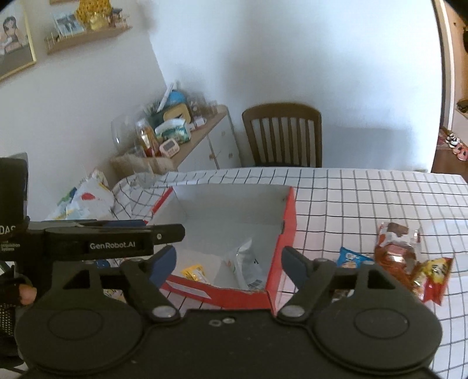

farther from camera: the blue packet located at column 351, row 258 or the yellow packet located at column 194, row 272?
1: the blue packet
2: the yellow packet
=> 2: the yellow packet
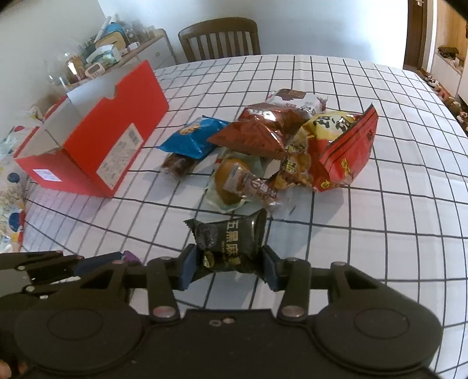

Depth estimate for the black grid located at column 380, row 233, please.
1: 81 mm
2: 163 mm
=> 2: 163 mm
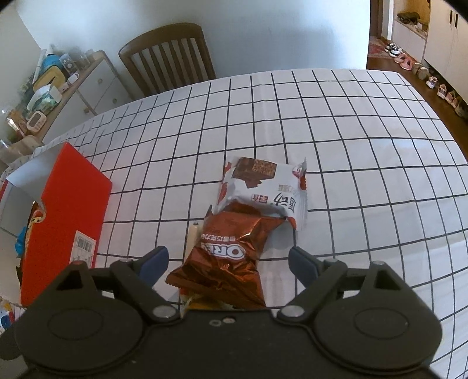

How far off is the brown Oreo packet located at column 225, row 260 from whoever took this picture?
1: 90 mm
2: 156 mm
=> 2: 156 mm
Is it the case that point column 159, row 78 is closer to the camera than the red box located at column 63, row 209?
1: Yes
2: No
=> 2: No
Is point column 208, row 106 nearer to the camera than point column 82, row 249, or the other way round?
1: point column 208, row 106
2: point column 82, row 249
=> 2: point column 82, row 249
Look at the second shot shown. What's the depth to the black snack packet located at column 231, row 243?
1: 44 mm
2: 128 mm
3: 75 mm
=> 2: 128 mm
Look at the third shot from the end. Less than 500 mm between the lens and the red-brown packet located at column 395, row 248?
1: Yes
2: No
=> 1: Yes
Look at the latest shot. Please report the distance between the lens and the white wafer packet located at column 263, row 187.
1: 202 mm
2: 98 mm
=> 1: 202 mm
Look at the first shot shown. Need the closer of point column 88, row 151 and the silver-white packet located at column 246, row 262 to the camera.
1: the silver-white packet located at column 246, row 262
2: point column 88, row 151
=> 1: the silver-white packet located at column 246, row 262
